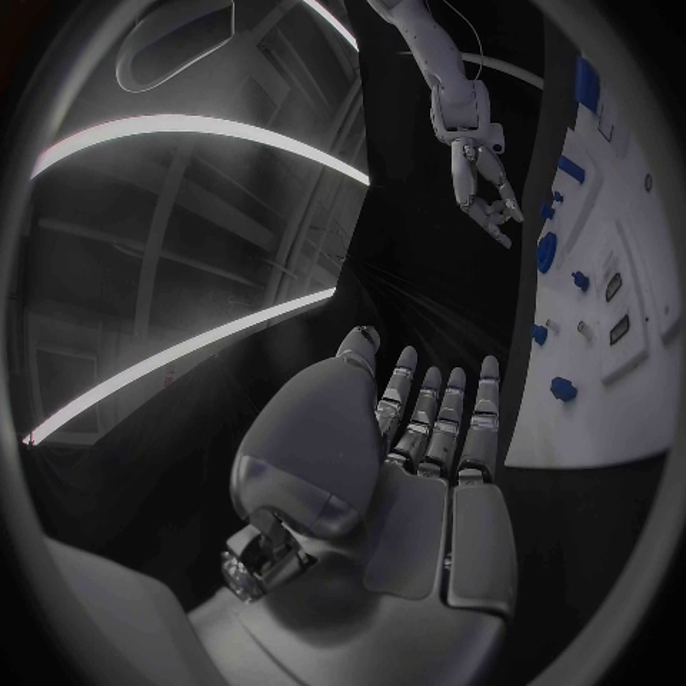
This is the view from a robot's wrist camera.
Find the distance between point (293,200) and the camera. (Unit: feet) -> 7.0 ft
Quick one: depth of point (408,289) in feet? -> 4.0 ft
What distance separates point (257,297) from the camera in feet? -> 7.5 ft
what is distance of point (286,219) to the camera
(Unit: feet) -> 7.1 ft
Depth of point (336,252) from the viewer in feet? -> 10.0 ft
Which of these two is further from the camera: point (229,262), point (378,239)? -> point (229,262)
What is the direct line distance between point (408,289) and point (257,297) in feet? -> 6.0 ft
